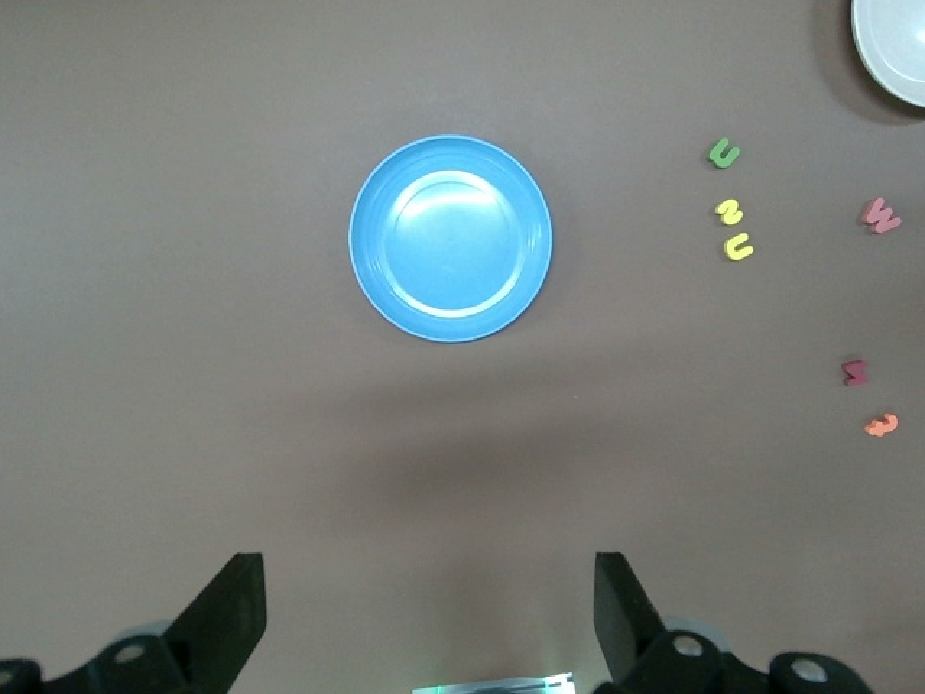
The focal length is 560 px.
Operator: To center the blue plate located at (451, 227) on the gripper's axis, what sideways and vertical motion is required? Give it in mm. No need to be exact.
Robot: left by 6; up by 152
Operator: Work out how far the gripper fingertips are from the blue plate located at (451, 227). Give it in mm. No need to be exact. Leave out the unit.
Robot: 437
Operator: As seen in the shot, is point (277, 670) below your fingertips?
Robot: yes
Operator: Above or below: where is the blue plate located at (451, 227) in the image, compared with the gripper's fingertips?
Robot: above
